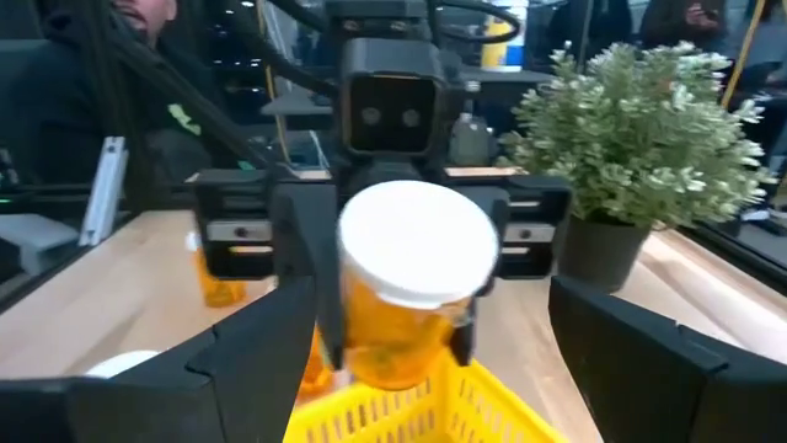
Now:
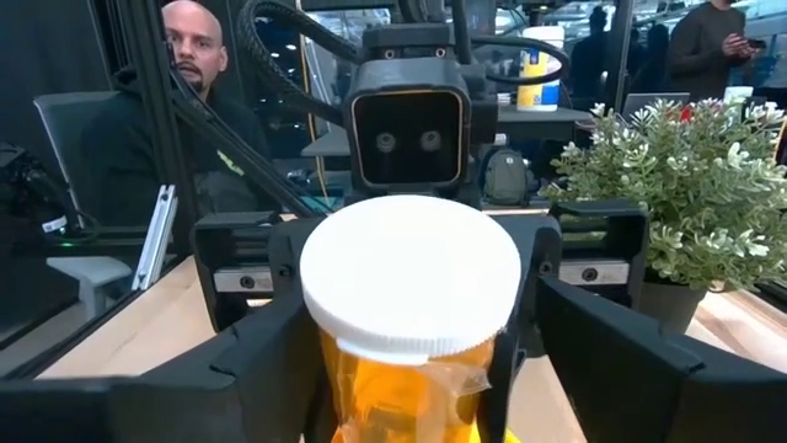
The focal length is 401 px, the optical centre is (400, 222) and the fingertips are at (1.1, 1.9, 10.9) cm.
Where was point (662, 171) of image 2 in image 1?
[615, 114]
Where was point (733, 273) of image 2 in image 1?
[673, 210]
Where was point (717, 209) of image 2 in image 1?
[662, 150]
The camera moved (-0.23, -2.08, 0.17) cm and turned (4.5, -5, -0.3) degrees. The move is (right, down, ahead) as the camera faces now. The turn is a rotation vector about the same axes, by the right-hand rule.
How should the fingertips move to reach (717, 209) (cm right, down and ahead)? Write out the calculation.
Same point in image 1: (662, 150)
Lens distortion: small
With the camera's turn undone = (662, 150) rotated by (-4.5, 5, 0.3) degrees = (712, 180)
Disparity in y = 180 - 209 = -29 px
Pixels from centre = 180 - 222 = -42 px
Depth = (focal length * move down - pixels from centre * move ahead) / disparity = (401 * (-2.08) - (-42) * 0.17) / (-29) = (-834.08 - (-7.14)) / (-29) = -826.94 / (-29) = 28.5 cm
Right of the camera ≈ 22.8 cm
Down from the camera ≈ -0.9 cm
Offset = (right, down, depth) - fingertips = (22.8, -0.9, 28.5) - (1.1, 1.9, 10.9) = (21.7, -2.8, 17.6) cm
Between the fingers? no
